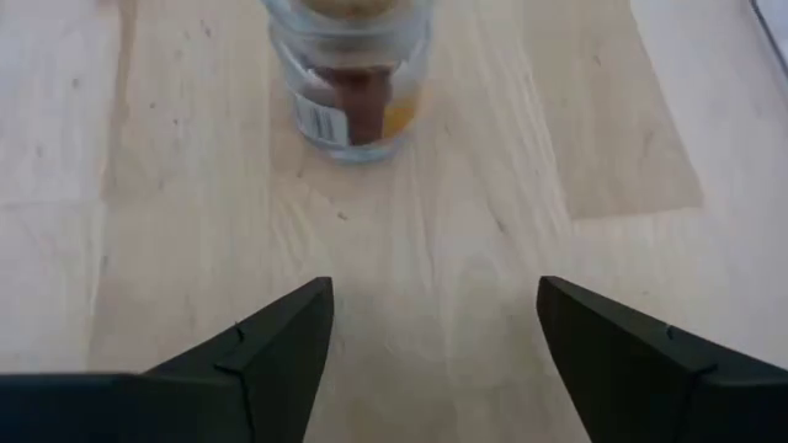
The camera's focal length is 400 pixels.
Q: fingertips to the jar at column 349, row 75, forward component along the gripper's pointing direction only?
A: 0.8 centimetres
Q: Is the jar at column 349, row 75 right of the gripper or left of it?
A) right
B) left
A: B
